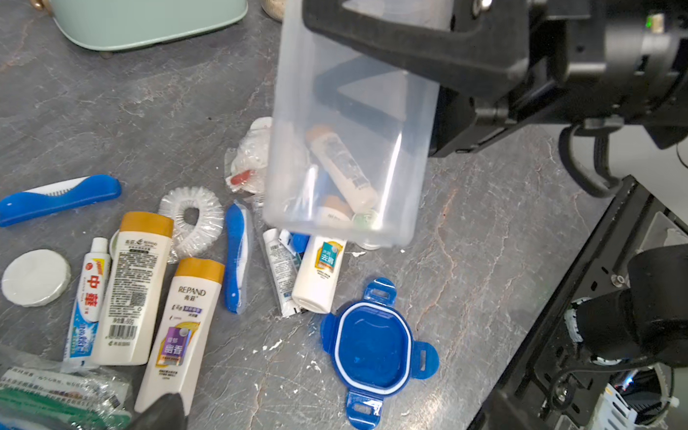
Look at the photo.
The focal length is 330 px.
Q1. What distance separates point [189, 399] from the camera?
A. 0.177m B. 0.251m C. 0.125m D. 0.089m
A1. B. 0.251m

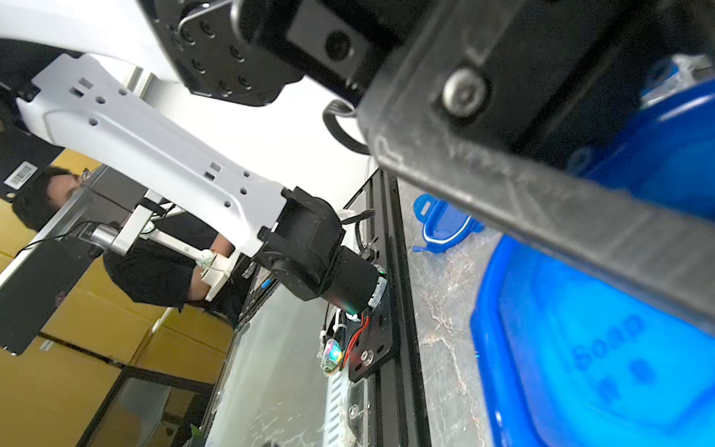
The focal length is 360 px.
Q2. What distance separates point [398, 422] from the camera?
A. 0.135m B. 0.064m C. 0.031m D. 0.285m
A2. D. 0.285m

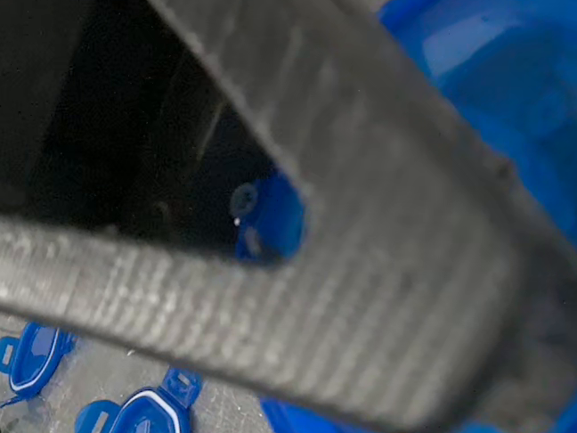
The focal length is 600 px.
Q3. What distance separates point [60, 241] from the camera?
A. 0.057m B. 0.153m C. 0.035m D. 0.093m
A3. A. 0.057m

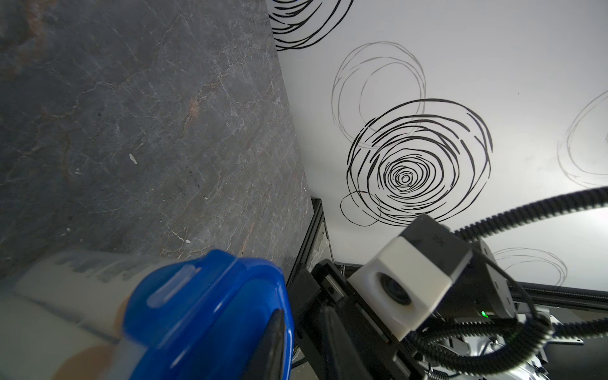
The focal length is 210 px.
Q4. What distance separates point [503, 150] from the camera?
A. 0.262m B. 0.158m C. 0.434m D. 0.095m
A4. C. 0.434m

